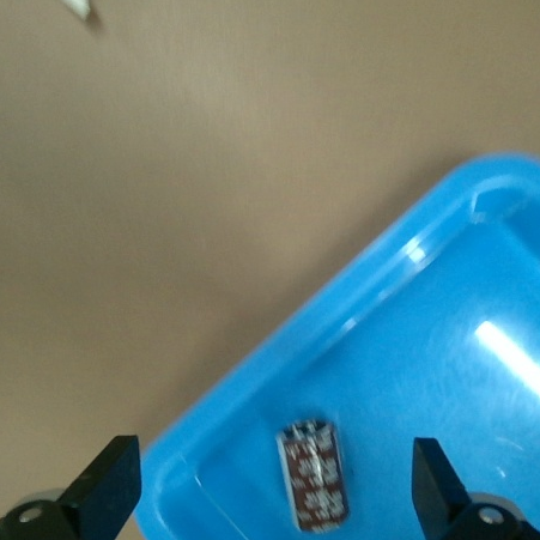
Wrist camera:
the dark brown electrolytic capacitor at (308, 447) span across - 3 centimetres
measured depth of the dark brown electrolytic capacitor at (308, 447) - 22 centimetres
